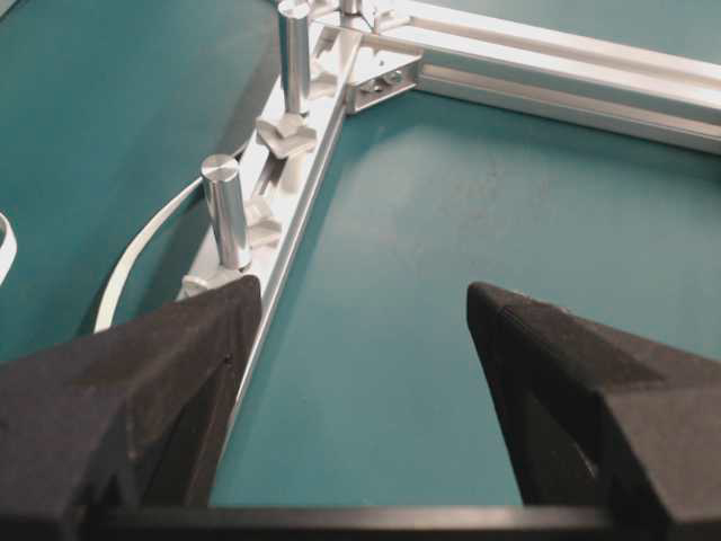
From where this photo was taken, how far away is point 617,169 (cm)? 33.8 cm.
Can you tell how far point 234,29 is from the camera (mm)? 377 mm.
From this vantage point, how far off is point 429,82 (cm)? 35.0 cm.
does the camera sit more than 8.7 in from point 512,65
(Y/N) Y.
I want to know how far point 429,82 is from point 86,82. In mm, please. 168 mm.
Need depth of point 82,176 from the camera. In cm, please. 31.9 cm.
